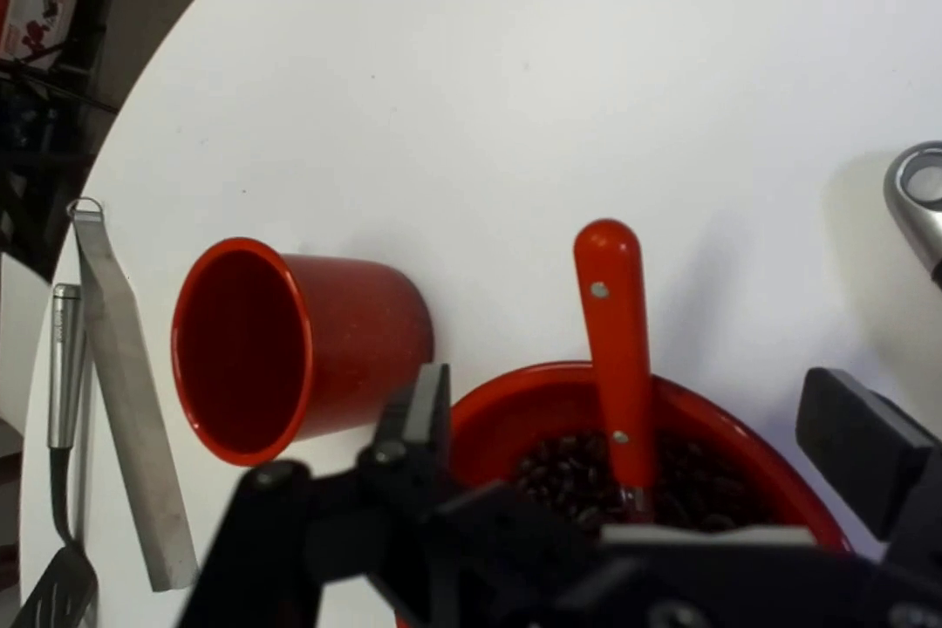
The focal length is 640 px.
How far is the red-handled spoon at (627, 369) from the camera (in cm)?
18.3
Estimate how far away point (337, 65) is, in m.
0.33
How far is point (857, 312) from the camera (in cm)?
20.9
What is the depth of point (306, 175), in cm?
35.0
